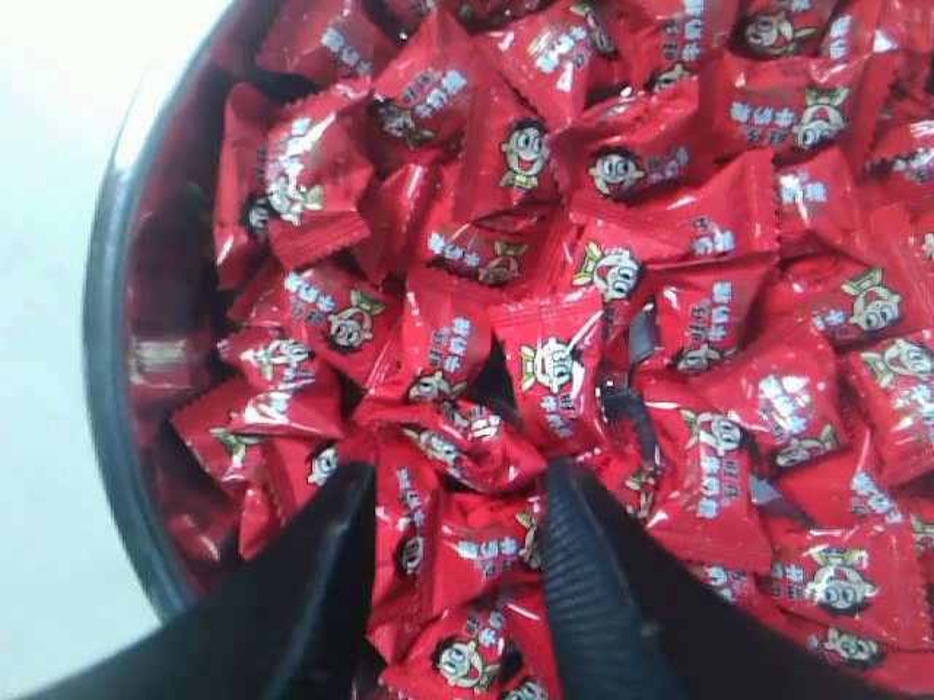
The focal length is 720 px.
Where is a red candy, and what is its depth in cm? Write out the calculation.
Pixel: (890, 372)
Edge pixels: (886, 340), (921, 472)
Size in pixels = sqrt((921 - 886)^2 + (472 - 340)^2) = 137 px
True size: about 3.0 cm
Distance from the camera = focal length * true size / size in pixels = 720 * 3.0 / 137 = 15.8 cm
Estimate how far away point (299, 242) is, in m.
0.17
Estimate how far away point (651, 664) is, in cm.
6.5
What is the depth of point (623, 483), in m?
0.17
